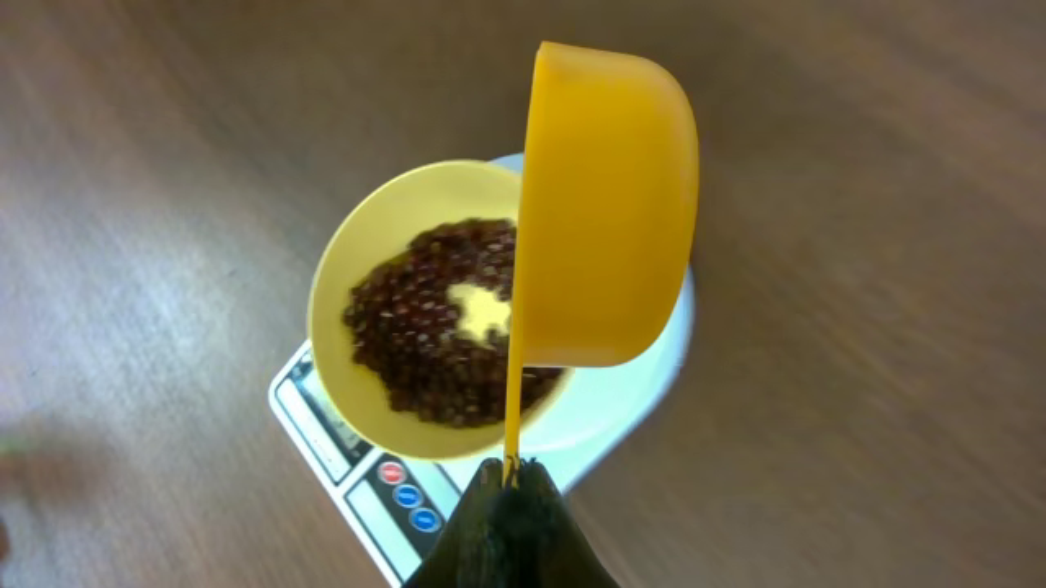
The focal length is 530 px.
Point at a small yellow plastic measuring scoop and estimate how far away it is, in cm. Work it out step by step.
Pixel: (608, 203)
Opposite edges: (516, 259), (683, 275)
Span in the image = sqrt((683 - 516)^2 + (275 - 259)^2) = 168 px
Physical span: about 3.3 cm
Distance from the camera = focal length * physical span / span in the image = 530 * 3.3 / 168 = 10.4 cm
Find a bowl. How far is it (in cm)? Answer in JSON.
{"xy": [451, 190], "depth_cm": 23.4}
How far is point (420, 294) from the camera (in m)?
0.248
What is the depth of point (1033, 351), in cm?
22.1
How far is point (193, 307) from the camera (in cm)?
34.9
